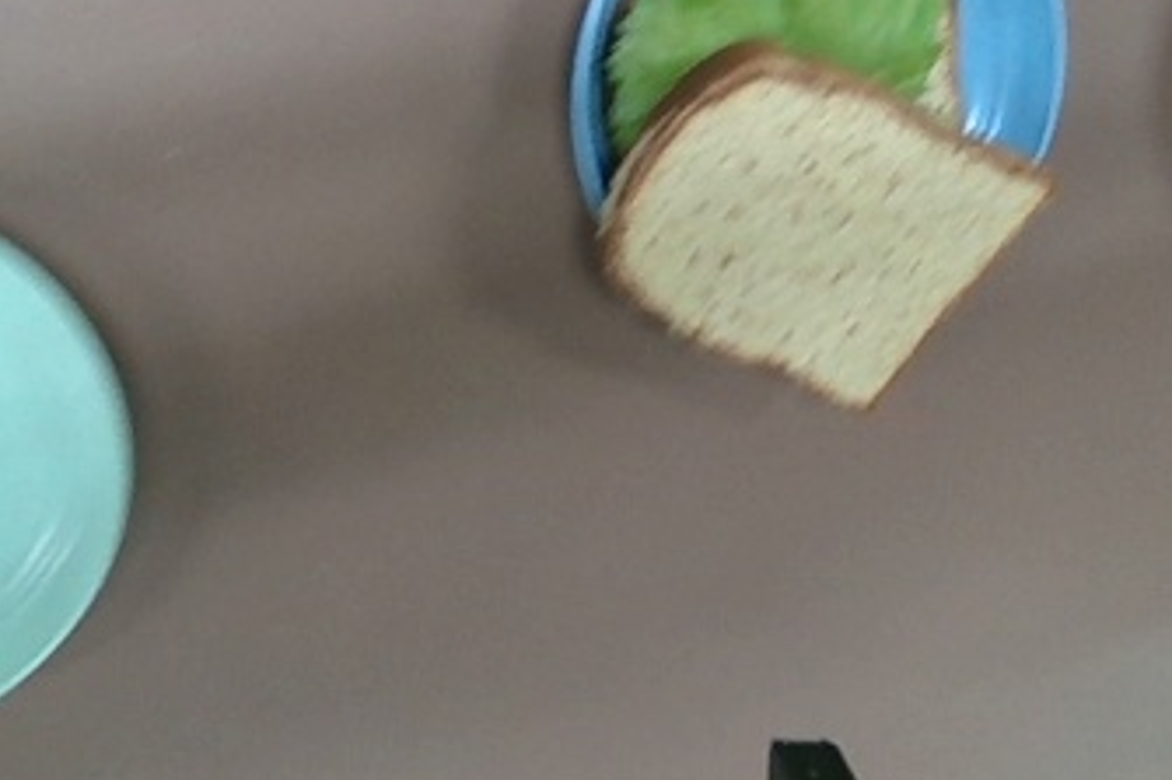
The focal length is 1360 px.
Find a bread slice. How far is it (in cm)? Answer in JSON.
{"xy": [802, 222], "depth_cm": 46.8}
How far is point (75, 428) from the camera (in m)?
0.469
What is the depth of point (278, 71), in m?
0.469
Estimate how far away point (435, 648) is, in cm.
54.2
